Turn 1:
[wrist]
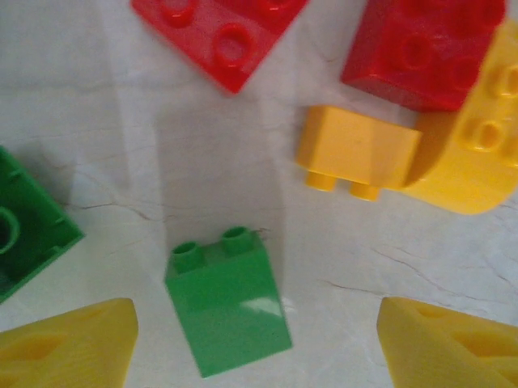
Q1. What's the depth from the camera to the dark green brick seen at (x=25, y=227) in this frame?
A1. 8.6 cm

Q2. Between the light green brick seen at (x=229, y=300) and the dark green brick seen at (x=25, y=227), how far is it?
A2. 6.1 cm

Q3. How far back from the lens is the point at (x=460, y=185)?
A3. 10.0 cm

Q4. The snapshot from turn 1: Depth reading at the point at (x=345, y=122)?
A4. 9.0 cm

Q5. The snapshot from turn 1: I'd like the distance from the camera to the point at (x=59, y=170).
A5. 9.3 cm

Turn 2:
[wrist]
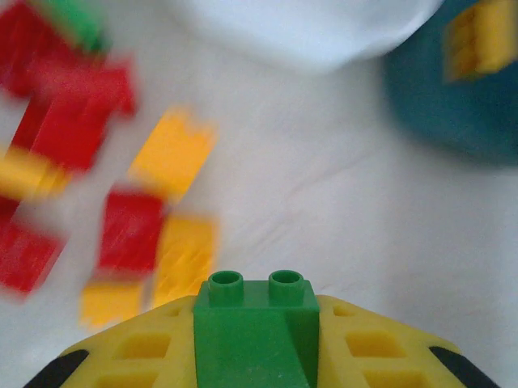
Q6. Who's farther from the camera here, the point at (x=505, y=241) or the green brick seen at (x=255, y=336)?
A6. The point at (x=505, y=241)

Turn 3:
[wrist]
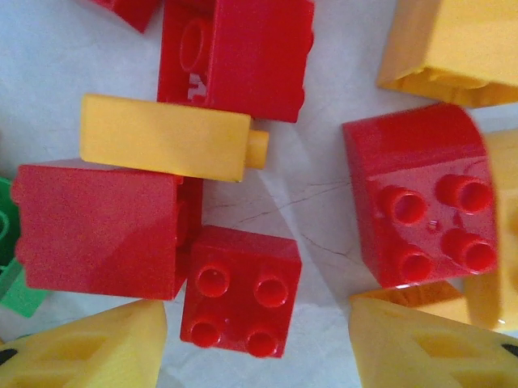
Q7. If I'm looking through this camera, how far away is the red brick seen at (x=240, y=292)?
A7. 8.8 cm

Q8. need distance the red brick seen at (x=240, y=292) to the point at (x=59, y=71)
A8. 8.9 cm

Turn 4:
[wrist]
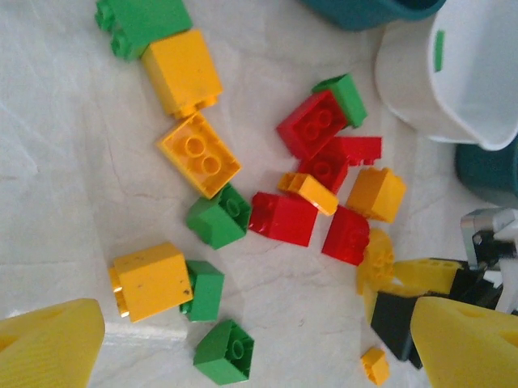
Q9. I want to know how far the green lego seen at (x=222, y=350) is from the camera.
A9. 22.1 cm

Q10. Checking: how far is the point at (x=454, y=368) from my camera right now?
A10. 7.5 cm

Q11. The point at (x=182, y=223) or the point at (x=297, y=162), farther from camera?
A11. The point at (x=297, y=162)

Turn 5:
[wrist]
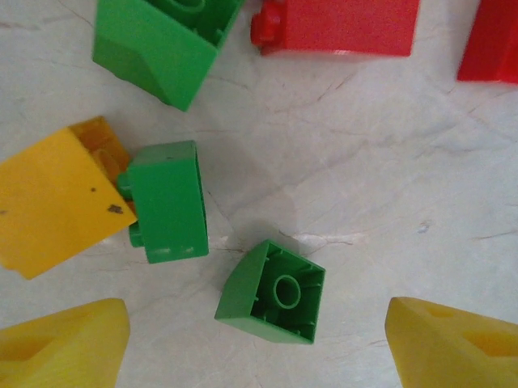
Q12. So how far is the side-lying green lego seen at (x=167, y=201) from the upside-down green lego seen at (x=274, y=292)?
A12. 5.8 cm

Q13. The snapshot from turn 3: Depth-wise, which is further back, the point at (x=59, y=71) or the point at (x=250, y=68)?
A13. The point at (x=59, y=71)

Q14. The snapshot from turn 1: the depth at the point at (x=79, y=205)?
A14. 9.7 cm

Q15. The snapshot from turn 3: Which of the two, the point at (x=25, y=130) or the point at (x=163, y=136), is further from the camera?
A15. The point at (x=25, y=130)

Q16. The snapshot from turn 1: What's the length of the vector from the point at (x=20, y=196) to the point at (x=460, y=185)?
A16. 13.0 cm

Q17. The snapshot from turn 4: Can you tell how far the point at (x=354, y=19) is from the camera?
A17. 23.9 cm

